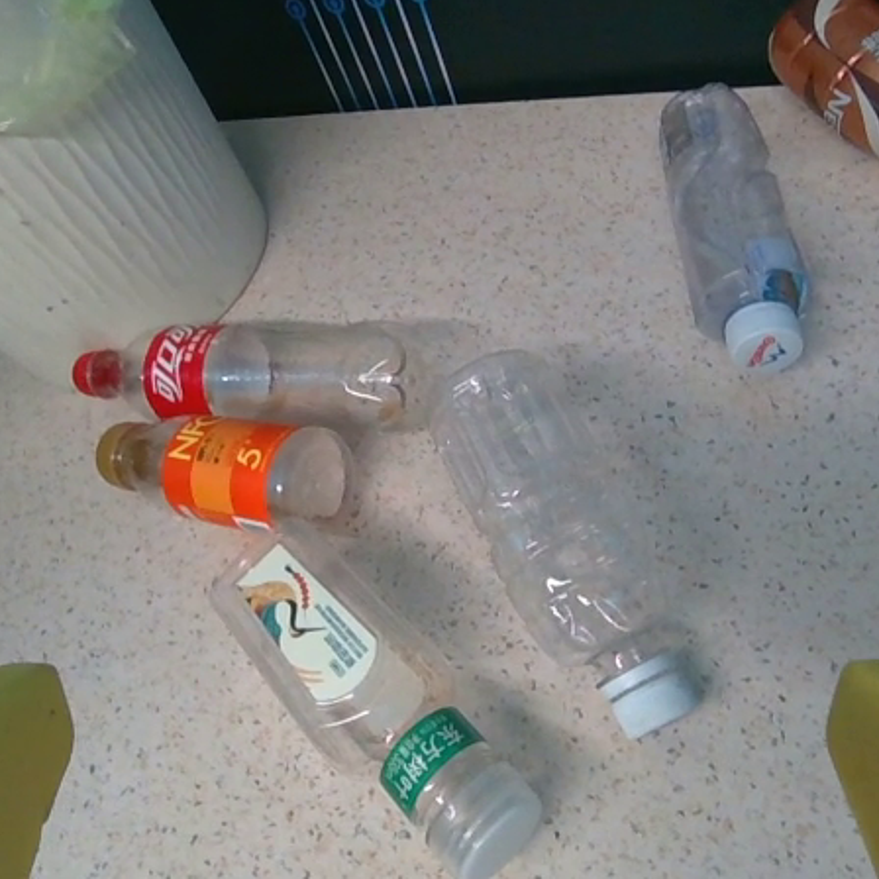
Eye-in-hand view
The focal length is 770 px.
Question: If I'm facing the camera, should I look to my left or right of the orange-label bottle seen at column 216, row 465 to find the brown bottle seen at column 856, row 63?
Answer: Left.

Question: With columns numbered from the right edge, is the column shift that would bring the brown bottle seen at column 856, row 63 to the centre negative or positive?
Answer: Positive.

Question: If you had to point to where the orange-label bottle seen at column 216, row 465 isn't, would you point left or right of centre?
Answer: Right.

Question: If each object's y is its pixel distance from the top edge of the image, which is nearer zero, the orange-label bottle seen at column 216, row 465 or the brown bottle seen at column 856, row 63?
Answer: The brown bottle.

